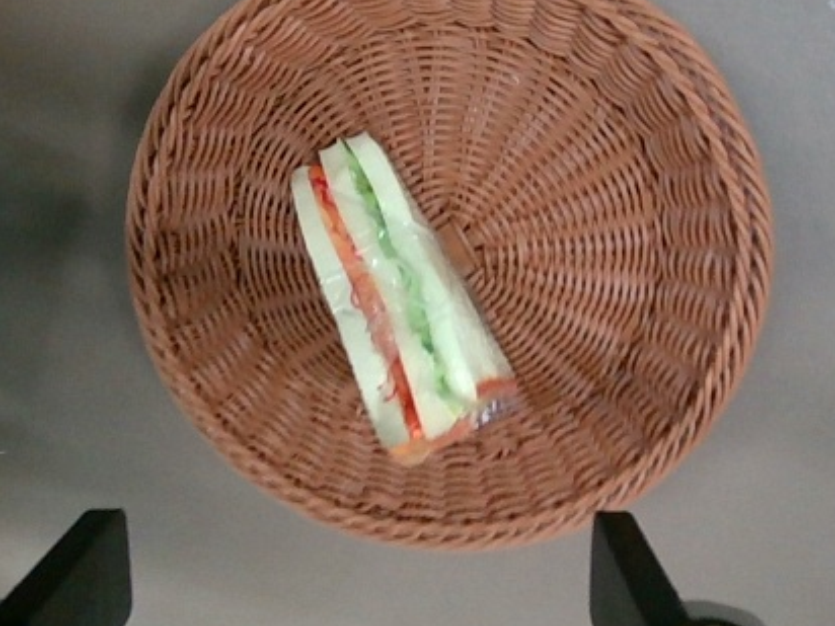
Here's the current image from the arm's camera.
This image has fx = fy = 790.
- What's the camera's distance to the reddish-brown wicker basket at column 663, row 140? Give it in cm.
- Somewhere near 35.4 centimeters.
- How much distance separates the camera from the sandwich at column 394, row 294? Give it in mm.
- The camera is 325 millimeters from the sandwich at column 394, row 294.
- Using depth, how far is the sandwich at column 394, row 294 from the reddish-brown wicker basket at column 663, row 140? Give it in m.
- Straight line: 0.142 meters.
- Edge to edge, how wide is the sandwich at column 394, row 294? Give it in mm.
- About 55 millimeters across.
